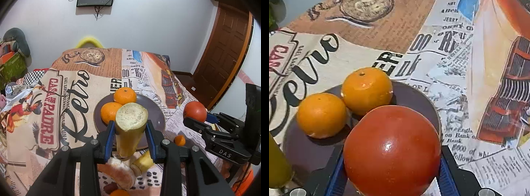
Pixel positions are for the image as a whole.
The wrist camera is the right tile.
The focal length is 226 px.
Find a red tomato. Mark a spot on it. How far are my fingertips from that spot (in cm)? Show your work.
Where the fingertips would meet: at (391, 158), depth ≈ 12.9 cm
Red tomato: at (393, 147), depth ≈ 9.1 cm
Forward = object depth - fingertip depth = 9.1 - 12.9 = -3.8 cm
Right of the fingertips ≈ 0.0 cm
Down from the fingertips ≈ -1.6 cm
Straight-line distance = sqrt(forward^2 + right^2 + down^2) = sqrt((-3.8)^2 + 0.0^2 + (-1.6)^2) = 4.1 cm
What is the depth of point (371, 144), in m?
0.094
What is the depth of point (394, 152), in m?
0.090
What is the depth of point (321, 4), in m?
0.542
